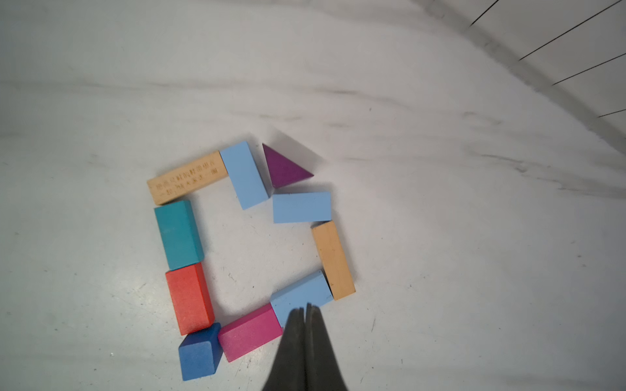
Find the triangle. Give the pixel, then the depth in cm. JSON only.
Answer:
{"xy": [284, 166], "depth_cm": 20.6}

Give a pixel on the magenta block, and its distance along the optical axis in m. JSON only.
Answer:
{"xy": [248, 333], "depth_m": 0.215}

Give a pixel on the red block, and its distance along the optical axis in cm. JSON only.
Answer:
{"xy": [189, 297], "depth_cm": 21.0}

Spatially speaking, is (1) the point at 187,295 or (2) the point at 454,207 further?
(2) the point at 454,207

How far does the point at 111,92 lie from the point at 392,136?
0.299 metres

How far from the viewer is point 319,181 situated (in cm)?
24.0

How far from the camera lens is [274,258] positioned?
0.767ft

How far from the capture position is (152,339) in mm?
221

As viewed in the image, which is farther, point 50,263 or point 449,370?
point 449,370

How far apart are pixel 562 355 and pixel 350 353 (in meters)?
0.266

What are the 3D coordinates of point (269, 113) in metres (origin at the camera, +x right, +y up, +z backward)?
(-0.041, 0.083, -0.237)

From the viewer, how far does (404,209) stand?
0.819 feet

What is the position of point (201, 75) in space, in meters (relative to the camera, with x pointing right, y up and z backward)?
(-0.112, 0.118, -0.231)

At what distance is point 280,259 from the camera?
0.234 m

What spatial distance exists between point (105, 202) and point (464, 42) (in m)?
0.432

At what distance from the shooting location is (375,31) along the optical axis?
0.252 meters

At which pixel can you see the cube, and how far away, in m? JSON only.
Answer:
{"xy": [199, 354], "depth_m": 0.194}

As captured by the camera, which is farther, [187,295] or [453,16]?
[453,16]

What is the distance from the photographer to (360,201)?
0.802 feet

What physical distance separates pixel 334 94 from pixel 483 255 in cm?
24.7

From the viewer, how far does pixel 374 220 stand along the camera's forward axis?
24.6 centimetres
